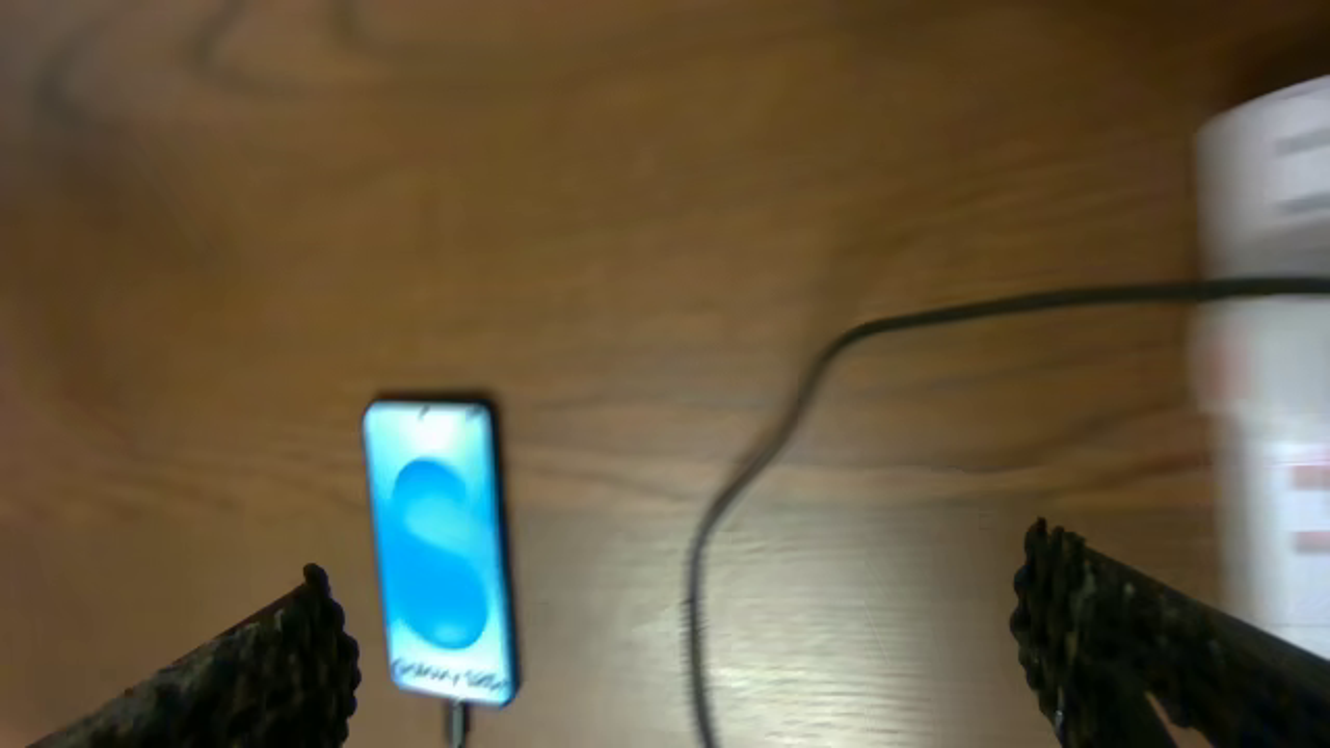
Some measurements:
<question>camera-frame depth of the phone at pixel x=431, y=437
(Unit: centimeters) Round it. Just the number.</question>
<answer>33</answer>
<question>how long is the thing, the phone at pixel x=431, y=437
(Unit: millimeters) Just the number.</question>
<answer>161</answer>
